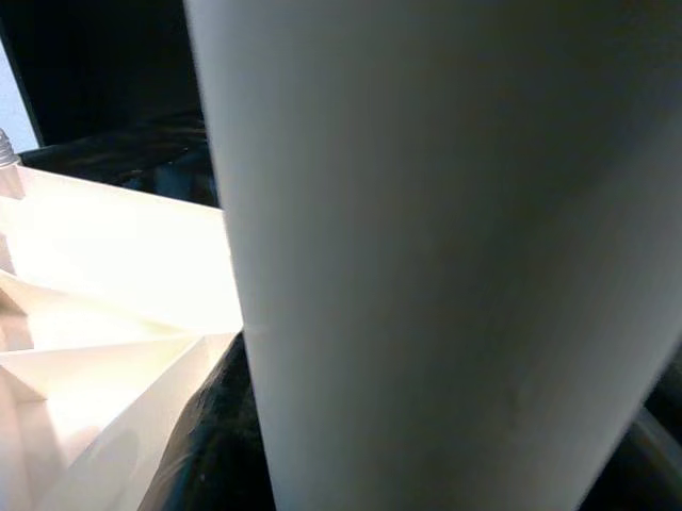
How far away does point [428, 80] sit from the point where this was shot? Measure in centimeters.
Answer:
Approximately 4.1 cm
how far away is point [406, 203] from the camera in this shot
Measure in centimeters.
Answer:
Approximately 4.5 cm
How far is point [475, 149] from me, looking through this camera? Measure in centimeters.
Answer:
Approximately 4.2 cm
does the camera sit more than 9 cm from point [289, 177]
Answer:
No
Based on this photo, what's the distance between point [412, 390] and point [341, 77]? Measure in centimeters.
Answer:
Approximately 3.7 cm
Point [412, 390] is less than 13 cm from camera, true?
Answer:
Yes
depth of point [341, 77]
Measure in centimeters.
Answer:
Approximately 4.2 cm
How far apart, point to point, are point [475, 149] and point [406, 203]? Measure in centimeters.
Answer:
Approximately 0.9 cm
